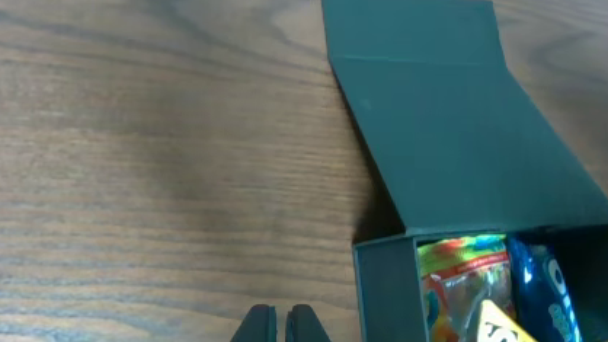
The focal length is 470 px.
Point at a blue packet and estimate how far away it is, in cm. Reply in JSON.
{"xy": [544, 300], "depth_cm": 38.3}
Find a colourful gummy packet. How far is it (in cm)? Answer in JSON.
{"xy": [458, 293], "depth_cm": 36.9}
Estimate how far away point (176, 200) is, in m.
0.348
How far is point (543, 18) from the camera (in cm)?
52.4
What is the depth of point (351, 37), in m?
0.430
